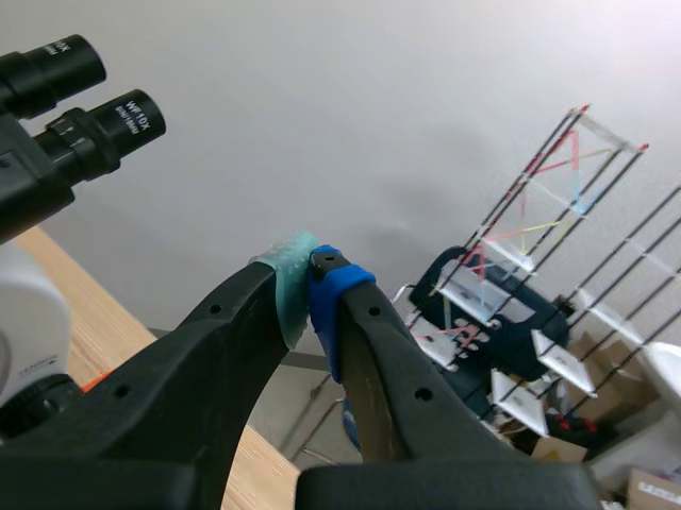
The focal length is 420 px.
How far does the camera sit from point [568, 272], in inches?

54.8 inches

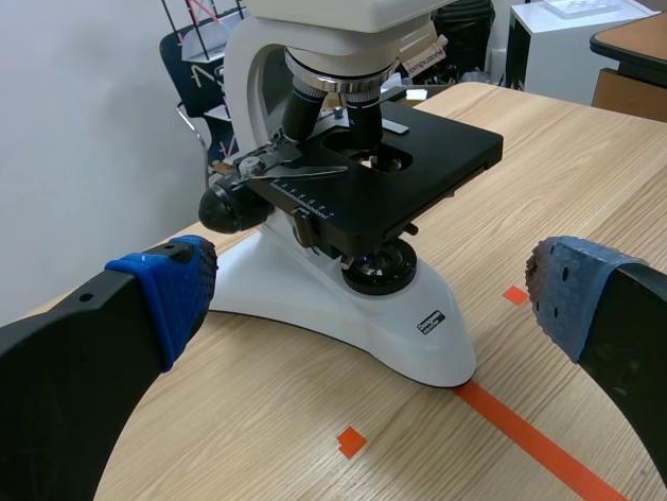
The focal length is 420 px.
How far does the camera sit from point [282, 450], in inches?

13.0 inches

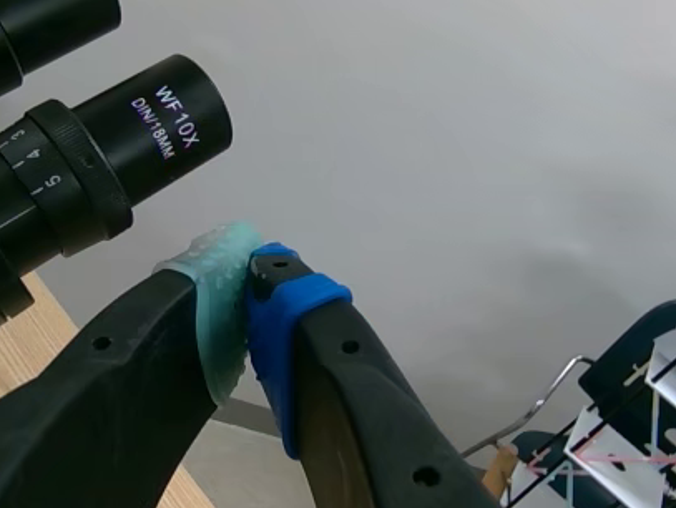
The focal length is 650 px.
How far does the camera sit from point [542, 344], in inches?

51.5 inches

